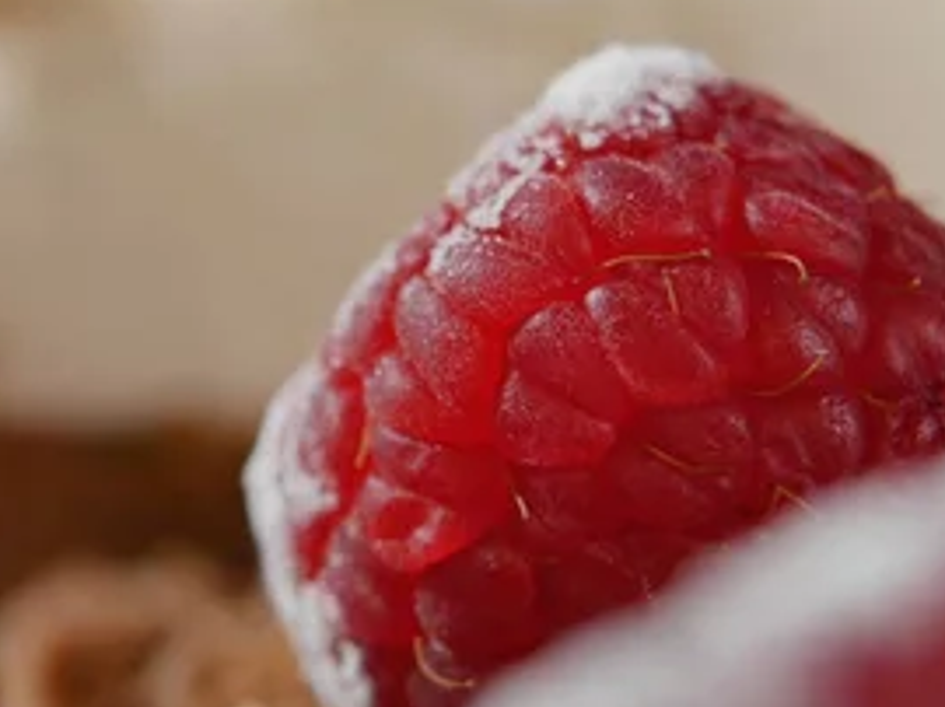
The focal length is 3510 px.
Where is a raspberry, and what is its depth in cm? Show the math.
Location: (607, 379)
Edge pixels: (278, 603), (894, 190)
Size in the image = √((894 - 278)² + (603 - 190)²) = 742 px
Actual size ≈ 1.8 cm
Depth = focal length · actual size / size in the image = 3510 · 1.8 / 742 = 8.5 cm
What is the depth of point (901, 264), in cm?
8.6
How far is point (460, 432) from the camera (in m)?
0.085
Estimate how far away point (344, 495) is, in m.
0.087
